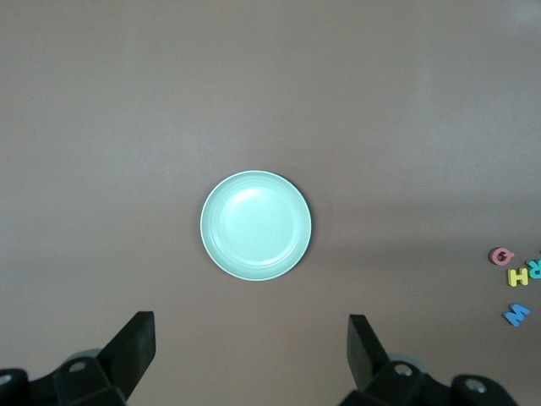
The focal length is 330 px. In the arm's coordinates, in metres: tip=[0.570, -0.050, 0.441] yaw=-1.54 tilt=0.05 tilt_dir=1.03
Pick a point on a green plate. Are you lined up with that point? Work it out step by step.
Green plate: at (256, 224)
Going straight down, the gripper lands at: (278, 225)
Error right in the image ≈ -0.040 m
Error up in the image ≈ 0.002 m
Image right, in the arm's axes = (cos(yaw), sin(yaw)) = (cos(-1.54), sin(-1.54)) = (0.031, -1.000)
Image up, in the arm's axes = (-sin(yaw), cos(yaw)) = (1.000, 0.031)
Move = error right × image right + error up × image up = -0.040 × (0.031, -1.000) + 0.002 × (1.000, 0.031) = (0.001, 0.040) m
Goal = tip + move = (0.570, -0.050) + (0.001, 0.040) = (0.571, -0.010) m
Distance to move = √(0.001² + 0.040²) = 0.040 m
Lined up (within 0.02 m)? 0.040 ≥ 0.02, so no
